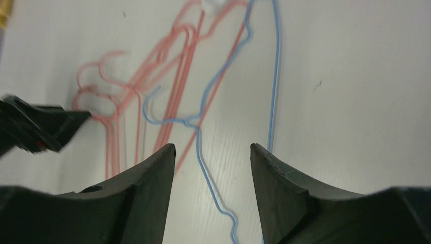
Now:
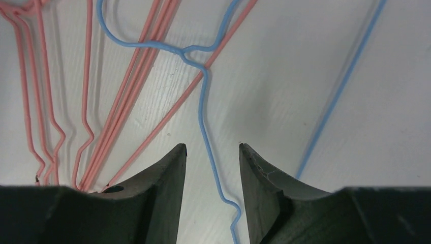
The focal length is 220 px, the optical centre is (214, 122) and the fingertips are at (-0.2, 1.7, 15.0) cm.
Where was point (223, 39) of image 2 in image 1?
[204, 110]
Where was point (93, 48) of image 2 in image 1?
[140, 131]
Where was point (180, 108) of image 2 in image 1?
[186, 155]
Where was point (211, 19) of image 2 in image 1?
[196, 101]
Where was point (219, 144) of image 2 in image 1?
[212, 171]
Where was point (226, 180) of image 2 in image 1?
[222, 196]
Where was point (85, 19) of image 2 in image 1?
[136, 116]
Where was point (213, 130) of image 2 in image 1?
[208, 165]
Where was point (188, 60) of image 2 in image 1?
[188, 125]
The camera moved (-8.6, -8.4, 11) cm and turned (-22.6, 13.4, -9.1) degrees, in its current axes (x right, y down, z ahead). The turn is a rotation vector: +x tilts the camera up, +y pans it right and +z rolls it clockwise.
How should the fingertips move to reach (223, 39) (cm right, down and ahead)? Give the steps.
Same point in image 1: (204, 110)
Lens distortion: small
Corrected for the turn = (204, 110) rotated by (22.6, -13.4, 9.1) degrees = (156, 7)
Parallax in x = 156 − 223 = -67 px
Pixels from centre = 156 − 214 = -58 px
Depth = (focal length × move right − pixels from centre × move ahead) / parallax = (220 × (-8.6) − (-58) × 11) / (-67) = (-1892 − (-638)) / (-67) = -1254 / (-67) = 18.7 cm
Right of the camera = (x − centre x) × depth / focal length = (223 − 214) × 18.7 / 220 = 0.8 cm
Down from the camera = (y − centre y) × depth / focal length = (39 − 122) × 18.7 / 220 = -7.1 cm
Offset = (right, down, depth) − fingertips = (0.8, -7.1, 18.7) − (-0.2, 1.7, 15.0) = (1.0, -8.8, 3.7) cm
Between the fingers? no
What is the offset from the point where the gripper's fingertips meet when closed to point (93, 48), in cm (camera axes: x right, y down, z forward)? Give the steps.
Same point in image 1: (140, 131)
Lens distortion: small
Corrected for the turn = (140, 131) rotated by (22.6, -13.4, 9.1) degrees = (74, 16)
Parallax in y = 16 − 48 = -32 px
Pixels from centre = 16 − 122 = -106 px
Depth = (focal length × move down − pixels from centre × move ahead) / parallax = (220 × (-8.4) − (-106) × 11) / (-32) = (-1848 − (-1166)) / (-32) = -682 / (-32) = 21.3 cm
Right of the camera ≈ -11.9 cm
Down from the camera ≈ -7.3 cm
Offset = (right, down, depth) − fingertips = (-11.9, -7.3, 21.3) − (-0.2, 1.7, 15.0) = (-11.7, -9.0, 6.3) cm
Between the fingers? no
